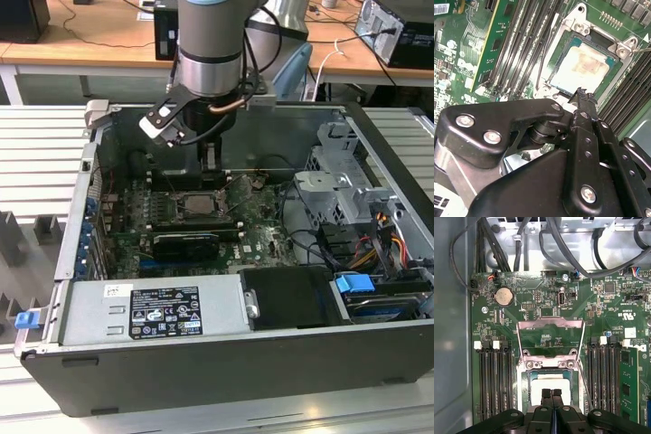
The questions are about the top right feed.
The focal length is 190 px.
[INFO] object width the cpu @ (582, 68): 1.7 inches
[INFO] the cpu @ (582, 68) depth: 7.1 inches
